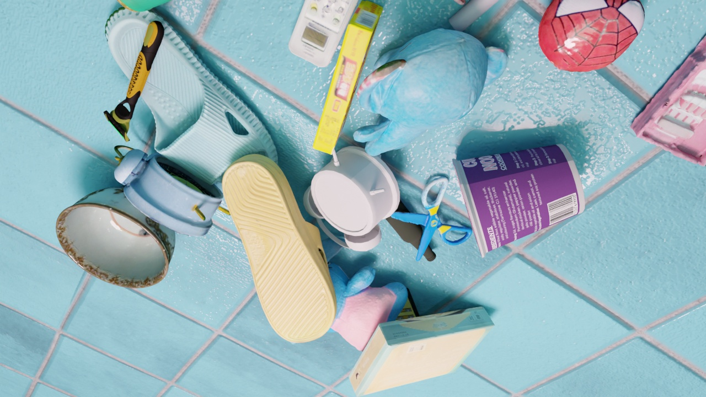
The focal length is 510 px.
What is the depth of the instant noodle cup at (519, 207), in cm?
59.5
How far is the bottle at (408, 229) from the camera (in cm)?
69.4
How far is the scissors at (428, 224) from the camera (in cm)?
67.1
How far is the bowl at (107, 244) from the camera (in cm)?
73.3
